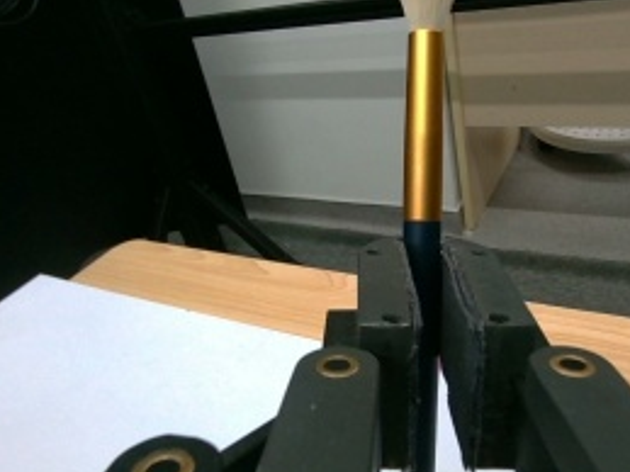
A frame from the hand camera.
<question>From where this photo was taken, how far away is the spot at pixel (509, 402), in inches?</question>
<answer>Depth: 2.9 inches.</answer>
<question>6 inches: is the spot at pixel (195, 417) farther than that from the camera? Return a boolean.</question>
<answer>true</answer>
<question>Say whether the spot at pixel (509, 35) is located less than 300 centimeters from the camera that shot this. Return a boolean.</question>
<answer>true</answer>
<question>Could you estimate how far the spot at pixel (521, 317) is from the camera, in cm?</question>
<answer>7.4 centimeters, roughly.</answer>
